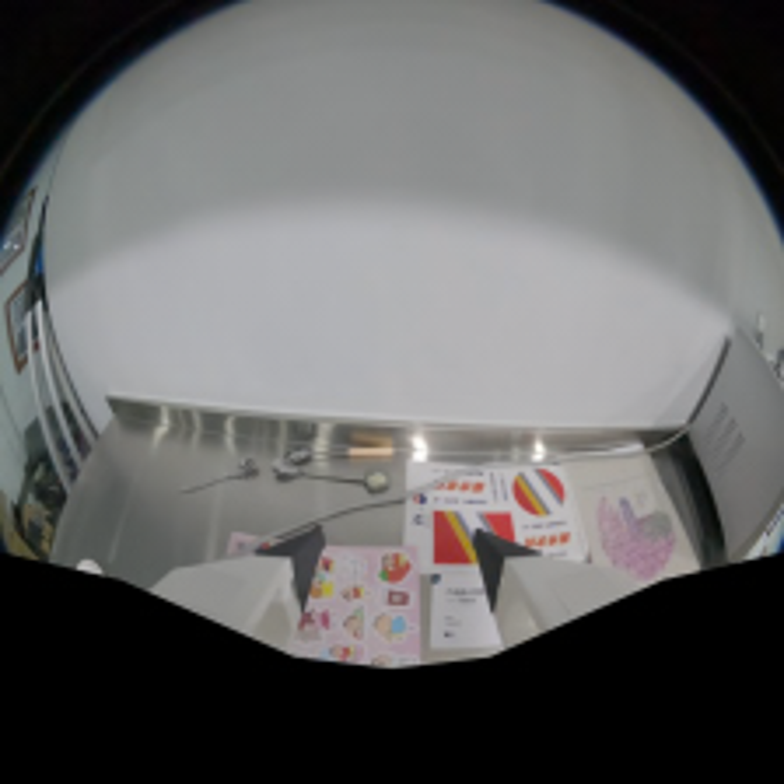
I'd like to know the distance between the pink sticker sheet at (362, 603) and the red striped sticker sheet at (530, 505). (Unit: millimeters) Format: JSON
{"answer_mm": 230}
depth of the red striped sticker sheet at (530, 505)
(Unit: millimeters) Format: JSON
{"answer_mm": 336}
